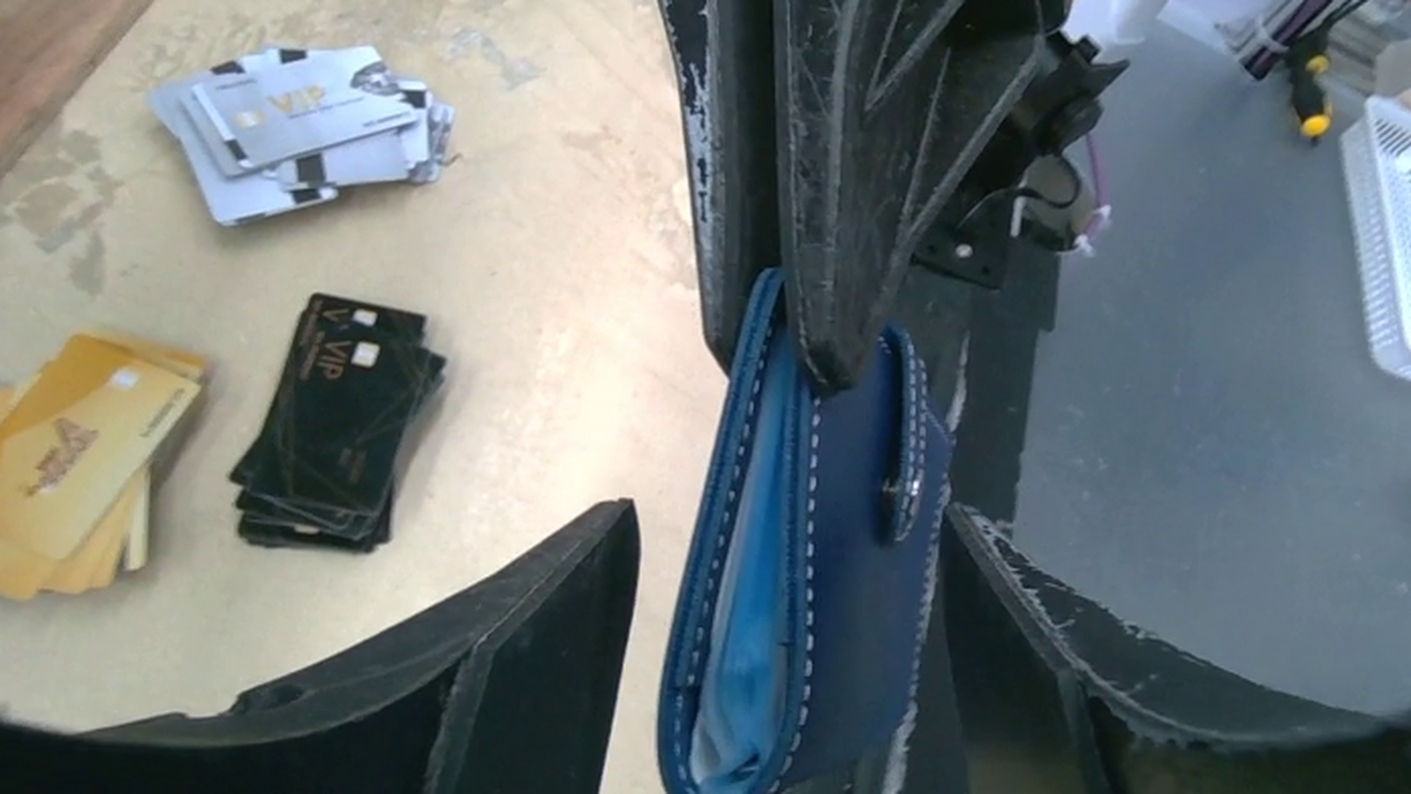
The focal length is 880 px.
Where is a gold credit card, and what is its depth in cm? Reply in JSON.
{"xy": [49, 468], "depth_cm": 35.6}
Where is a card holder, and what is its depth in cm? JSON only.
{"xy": [790, 667], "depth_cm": 11.3}
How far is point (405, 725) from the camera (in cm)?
6.6
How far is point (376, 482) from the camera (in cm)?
39.5
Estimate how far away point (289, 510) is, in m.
0.38
